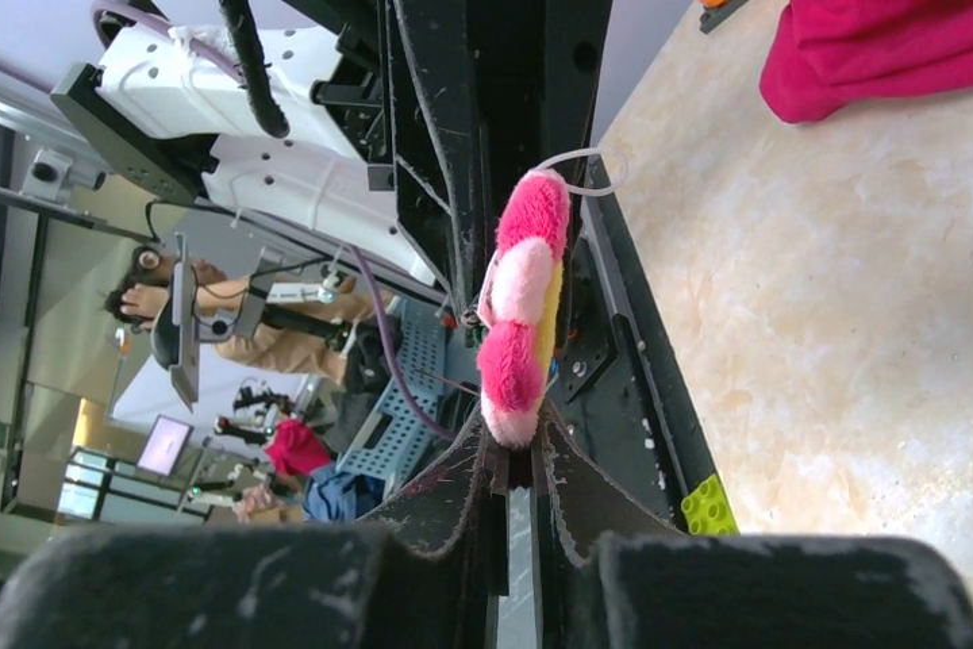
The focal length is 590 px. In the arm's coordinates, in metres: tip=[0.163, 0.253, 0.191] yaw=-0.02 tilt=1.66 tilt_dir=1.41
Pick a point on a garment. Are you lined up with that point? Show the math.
Garment: at (858, 47)
Where the gripper would land if lowered straight down: (940, 588)
Offset right in the image ≈ 0.121 m, ignoring height (the point only appears left of the landing spot because of the viewpoint)
Offset up in the image ≈ 0.247 m
Image right, in the arm's axes = (cos(yaw), sin(yaw)) = (cos(-0.02), sin(-0.02)) = (1.000, -0.020)
Image up, in the arm's axes = (-sin(yaw), cos(yaw)) = (0.020, 1.000)
Move = offset right * image right + offset up * image up = 0.121 * (1.000, -0.020) + 0.247 * (0.020, 1.000) = (0.126, 0.245) m
Target = tip + move = (0.163, 0.253) + (0.126, 0.245) = (0.289, 0.498) m
Distance to move = sqrt(0.126^2 + 0.245^2) = 0.276 m
Lined up (within 0.02 m)? 0.276 >= 0.02, so no
